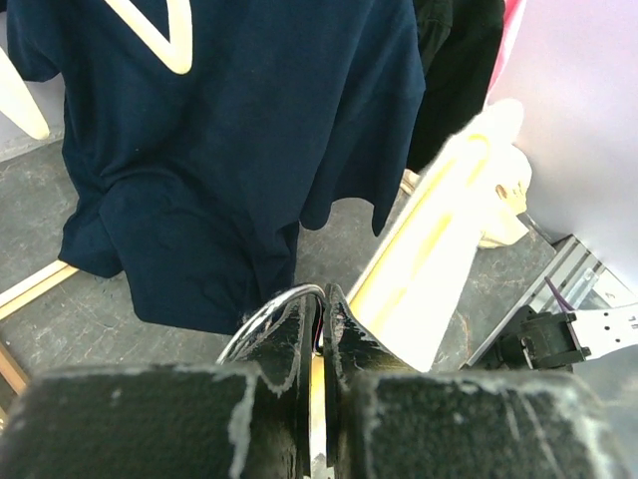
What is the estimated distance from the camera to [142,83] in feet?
1.339

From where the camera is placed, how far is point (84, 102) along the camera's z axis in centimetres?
46.8

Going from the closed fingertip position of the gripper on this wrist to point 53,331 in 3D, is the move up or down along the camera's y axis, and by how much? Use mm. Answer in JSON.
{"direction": "down", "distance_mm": 104}

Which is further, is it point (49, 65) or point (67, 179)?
point (67, 179)

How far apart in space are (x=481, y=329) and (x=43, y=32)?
71.3 centimetres

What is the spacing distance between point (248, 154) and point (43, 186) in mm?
379

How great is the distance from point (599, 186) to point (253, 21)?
0.698 m

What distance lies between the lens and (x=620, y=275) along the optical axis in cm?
78.4

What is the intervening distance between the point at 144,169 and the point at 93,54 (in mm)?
161

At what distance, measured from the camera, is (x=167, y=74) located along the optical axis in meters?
0.393

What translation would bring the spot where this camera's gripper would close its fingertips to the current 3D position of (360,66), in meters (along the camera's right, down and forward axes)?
(0.031, -0.160, 0.166)

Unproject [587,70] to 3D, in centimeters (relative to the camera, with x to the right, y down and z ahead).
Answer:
(42.8, -27.4, 62.7)

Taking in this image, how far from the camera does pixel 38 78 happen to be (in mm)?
464

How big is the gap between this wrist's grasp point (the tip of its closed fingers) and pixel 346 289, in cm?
49.4

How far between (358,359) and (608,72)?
0.747 m

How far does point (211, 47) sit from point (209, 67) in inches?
1.04

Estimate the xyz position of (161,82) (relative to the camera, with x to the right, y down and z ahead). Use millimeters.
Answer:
(-170, -163, 403)

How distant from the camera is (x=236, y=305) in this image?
0.568 m

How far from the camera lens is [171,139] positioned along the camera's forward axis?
49.6 centimetres

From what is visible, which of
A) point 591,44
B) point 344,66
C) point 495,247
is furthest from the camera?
point 495,247

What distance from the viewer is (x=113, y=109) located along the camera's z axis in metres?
0.462

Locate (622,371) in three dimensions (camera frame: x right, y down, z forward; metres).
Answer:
(0.533, 0.238, 0.689)

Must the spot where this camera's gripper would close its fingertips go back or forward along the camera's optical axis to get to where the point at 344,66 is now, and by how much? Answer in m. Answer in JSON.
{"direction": "forward", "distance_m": 0.159}

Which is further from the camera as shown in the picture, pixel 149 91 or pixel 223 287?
pixel 223 287

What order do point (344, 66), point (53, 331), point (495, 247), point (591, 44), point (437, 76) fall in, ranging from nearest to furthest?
point (344, 66)
point (437, 76)
point (53, 331)
point (591, 44)
point (495, 247)

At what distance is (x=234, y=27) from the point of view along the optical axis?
334 millimetres

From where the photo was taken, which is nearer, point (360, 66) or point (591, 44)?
point (360, 66)
